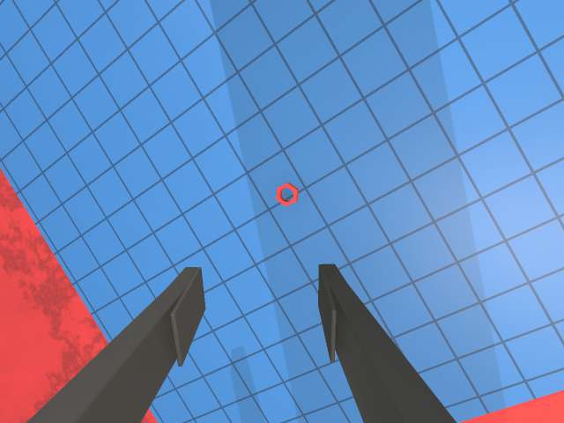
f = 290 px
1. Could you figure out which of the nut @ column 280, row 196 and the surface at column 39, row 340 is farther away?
The surface at column 39, row 340.
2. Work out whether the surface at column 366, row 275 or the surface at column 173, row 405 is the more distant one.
The surface at column 173, row 405.
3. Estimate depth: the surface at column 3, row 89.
164 millimeters.
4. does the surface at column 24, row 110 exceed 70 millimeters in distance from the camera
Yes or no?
Yes.
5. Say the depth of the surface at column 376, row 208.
134 millimeters.
